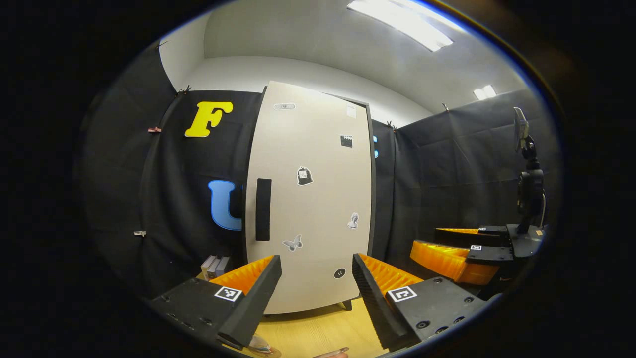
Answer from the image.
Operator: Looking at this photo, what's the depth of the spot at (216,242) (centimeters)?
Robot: 67.9 centimeters
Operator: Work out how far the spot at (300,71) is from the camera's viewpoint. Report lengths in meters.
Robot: 1.224 meters
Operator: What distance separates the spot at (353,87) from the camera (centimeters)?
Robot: 140.9 centimeters
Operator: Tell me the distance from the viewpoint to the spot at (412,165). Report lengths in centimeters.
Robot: 114.4 centimeters
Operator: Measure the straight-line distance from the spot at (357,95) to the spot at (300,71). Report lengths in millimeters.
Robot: 651 millimeters
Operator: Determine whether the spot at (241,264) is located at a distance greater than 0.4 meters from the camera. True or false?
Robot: true
